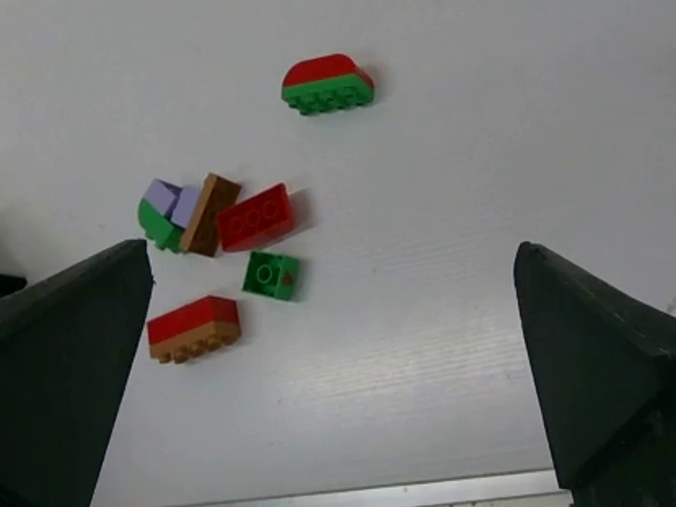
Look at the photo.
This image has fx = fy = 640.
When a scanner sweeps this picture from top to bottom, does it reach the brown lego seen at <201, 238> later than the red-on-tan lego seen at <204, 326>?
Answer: no
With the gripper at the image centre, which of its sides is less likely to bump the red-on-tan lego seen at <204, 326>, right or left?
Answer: right
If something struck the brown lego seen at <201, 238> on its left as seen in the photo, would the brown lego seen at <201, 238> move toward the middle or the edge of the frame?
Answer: the middle
